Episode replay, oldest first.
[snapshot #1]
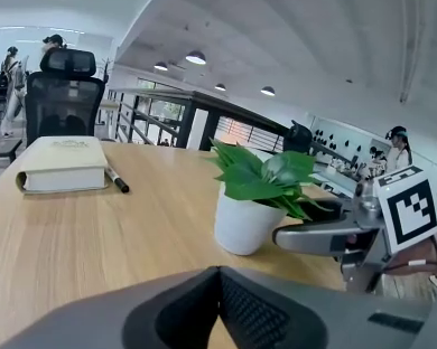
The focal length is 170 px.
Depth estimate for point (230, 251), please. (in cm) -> It's roughly 23.6cm from the lens.
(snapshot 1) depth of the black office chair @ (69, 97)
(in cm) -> It's 81.7cm away.
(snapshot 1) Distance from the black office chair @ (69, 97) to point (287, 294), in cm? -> Best guess: 136.2cm.
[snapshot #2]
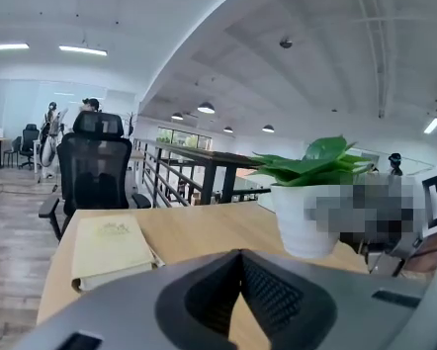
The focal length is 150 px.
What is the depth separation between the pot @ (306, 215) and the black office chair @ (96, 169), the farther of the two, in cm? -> 78.2cm farther.
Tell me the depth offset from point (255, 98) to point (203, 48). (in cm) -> About -220.0cm.
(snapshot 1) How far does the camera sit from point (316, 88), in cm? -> About 512.5cm.
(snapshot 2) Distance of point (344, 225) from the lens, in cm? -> Its depth is about 11.6cm.
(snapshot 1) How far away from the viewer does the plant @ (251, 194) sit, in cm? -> The camera is 15.3cm from the plant @ (251, 194).
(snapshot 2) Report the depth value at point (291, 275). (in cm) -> The camera is 6.0cm from point (291, 275).
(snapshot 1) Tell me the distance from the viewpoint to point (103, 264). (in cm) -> About 15.3cm from the camera.
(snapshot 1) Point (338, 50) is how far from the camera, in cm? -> Approximately 319.9cm.
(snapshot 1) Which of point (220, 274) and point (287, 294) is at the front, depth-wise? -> Point (287, 294) is in front.
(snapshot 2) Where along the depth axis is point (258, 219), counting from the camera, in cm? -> Roughly 64.3cm.
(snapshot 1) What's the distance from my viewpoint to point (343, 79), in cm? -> 445.6cm.
